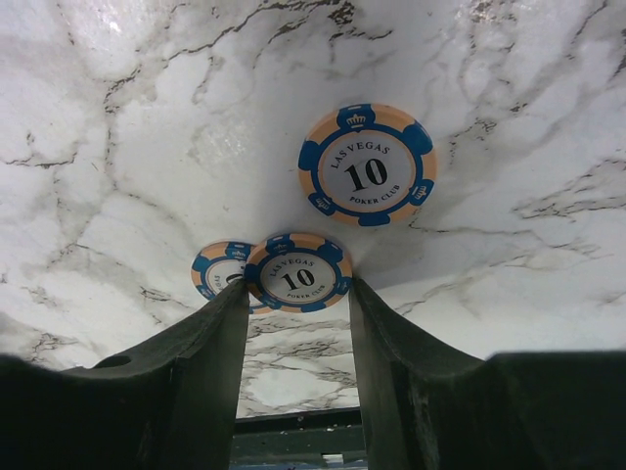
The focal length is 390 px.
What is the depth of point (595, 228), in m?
0.118
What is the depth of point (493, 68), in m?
0.091
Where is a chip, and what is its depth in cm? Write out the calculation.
Position in the image: (368, 159)
Endpoints: (298, 164), (436, 164)
Size in pixels = 436 - 298 = 138 px
True size ~ 4.0 cm
Distance = focal length * true size / size in pixels = 390 * 4.0 / 138 = 11.3 cm
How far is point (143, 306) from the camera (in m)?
0.178
